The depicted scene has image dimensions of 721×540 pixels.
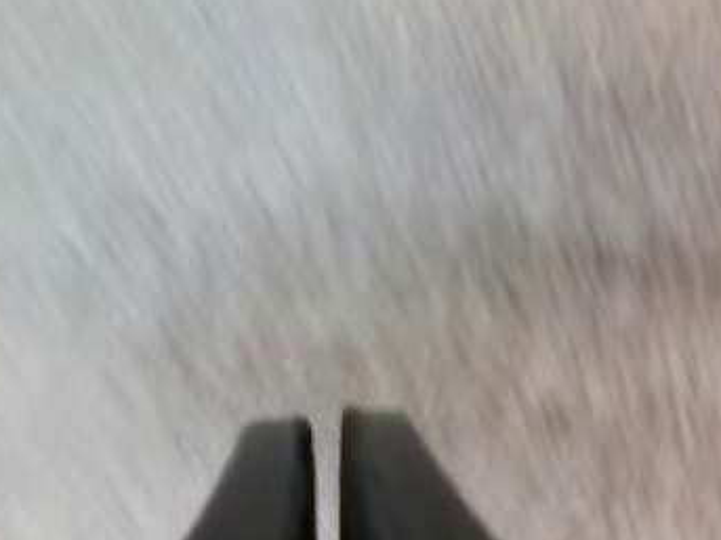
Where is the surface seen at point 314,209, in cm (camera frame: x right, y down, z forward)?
(-0.6, -0.8, 16.9)

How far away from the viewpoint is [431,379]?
0.537ft

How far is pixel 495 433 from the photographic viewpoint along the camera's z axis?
16.1cm

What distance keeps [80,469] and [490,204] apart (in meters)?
0.068

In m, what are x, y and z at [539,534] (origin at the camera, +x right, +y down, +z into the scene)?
(0.021, 0.032, 0.159)

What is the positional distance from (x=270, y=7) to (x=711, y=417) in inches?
3.02

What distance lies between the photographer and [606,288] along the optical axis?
0.157 metres

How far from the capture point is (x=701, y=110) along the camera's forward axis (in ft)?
0.508

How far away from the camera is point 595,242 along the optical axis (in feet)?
0.518

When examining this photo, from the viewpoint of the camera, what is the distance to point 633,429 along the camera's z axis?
0.512 ft

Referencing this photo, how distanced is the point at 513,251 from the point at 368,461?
0.065m

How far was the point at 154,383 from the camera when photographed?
17.6cm

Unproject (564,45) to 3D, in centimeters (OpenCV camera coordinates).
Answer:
(2.5, -2.8, 16.0)

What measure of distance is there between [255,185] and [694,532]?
2.73 inches

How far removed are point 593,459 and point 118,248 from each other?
0.229 ft

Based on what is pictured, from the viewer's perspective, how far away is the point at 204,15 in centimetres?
17.5

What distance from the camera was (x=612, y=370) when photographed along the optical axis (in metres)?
0.157
